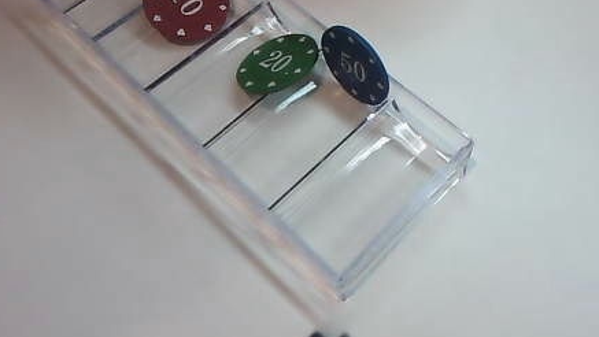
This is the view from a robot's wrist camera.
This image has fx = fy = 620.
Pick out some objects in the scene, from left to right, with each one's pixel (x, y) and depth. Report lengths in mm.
1. green poker chip: [278, 63]; 275 mm
2. blue poker chip: [357, 66]; 258 mm

